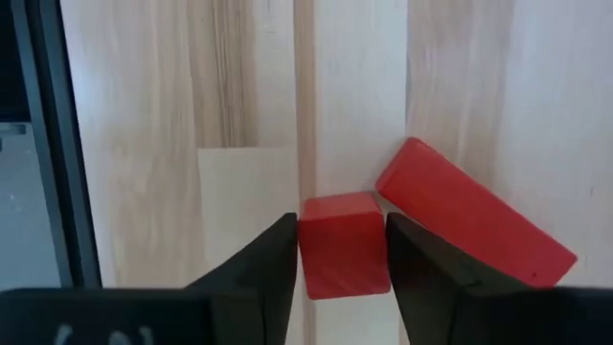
- Which way should the end effector shift to line up with the longer flat red wooden block located at (475, 225), left or right?
- Right.
- How far is the fingertip position from the small red wooden cube located at (342, 243), in millimetres?
- 10 mm.
- Can you tell how far the longer flat red wooden block located at (475, 225) is from the camera, in millimetres?
- 111 mm.
